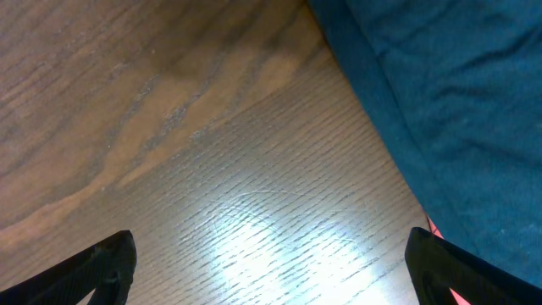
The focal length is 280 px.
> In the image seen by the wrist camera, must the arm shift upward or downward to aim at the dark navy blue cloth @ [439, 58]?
up
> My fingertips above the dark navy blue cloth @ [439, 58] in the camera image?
no
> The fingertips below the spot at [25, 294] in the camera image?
no
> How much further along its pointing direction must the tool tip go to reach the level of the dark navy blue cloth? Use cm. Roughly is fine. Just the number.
10
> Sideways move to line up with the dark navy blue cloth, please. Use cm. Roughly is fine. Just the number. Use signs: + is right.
+10
